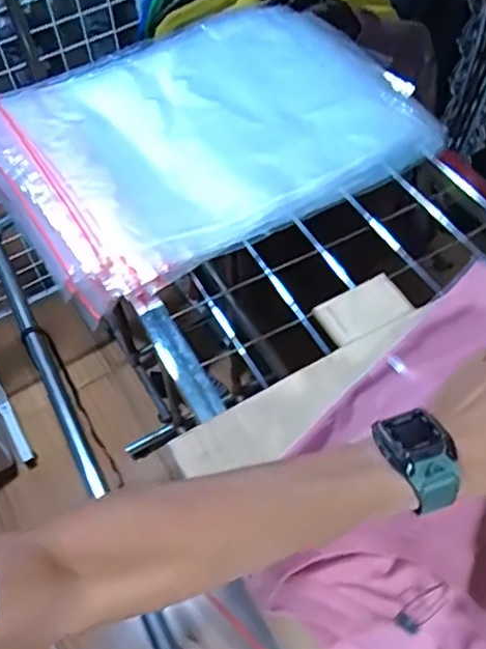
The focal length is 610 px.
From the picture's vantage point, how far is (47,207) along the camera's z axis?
0.61 meters

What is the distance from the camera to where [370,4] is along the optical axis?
956 millimetres

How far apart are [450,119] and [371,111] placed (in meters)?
0.65

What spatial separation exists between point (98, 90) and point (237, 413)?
0.46m

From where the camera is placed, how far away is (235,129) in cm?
69.2

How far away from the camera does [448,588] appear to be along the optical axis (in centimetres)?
41.4

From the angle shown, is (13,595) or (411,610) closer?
(13,595)

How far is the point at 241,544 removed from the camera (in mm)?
383

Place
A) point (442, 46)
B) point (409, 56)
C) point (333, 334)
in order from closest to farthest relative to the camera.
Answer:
point (333, 334) < point (409, 56) < point (442, 46)

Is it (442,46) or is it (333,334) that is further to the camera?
(442,46)

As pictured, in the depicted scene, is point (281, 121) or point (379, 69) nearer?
point (281, 121)

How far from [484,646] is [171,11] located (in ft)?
2.96

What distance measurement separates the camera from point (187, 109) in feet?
2.35

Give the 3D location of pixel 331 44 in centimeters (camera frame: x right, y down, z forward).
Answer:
(11.8, -37.6, 80.8)

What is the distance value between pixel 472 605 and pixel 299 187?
1.367ft

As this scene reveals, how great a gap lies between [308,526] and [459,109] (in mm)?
1120

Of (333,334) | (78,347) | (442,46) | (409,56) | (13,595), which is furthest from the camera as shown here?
(78,347)

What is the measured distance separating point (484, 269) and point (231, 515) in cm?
32.6

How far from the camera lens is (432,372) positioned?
0.50 meters

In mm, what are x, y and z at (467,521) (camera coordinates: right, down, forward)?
(156, 137, 430)

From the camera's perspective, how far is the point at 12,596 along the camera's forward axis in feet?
1.05

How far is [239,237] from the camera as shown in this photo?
2.008 ft

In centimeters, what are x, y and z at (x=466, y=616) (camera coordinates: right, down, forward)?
(14.6, 19.0, 40.6)
